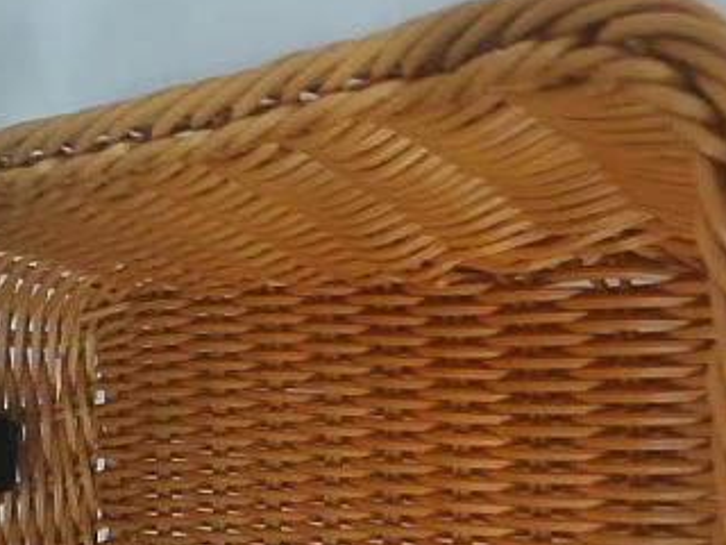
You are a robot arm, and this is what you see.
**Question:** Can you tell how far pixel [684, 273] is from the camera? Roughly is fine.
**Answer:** 29 cm.

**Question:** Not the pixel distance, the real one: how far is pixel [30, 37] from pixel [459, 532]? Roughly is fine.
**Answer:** 32 cm.

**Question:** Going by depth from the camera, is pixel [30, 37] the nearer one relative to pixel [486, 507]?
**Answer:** No.

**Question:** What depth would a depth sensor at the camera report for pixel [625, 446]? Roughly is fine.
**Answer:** 30 cm.

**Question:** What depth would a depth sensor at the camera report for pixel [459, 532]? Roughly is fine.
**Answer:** 33 cm.

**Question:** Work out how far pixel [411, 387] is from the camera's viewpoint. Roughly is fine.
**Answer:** 35 cm.

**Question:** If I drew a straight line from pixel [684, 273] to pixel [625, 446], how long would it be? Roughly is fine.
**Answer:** 5 cm.

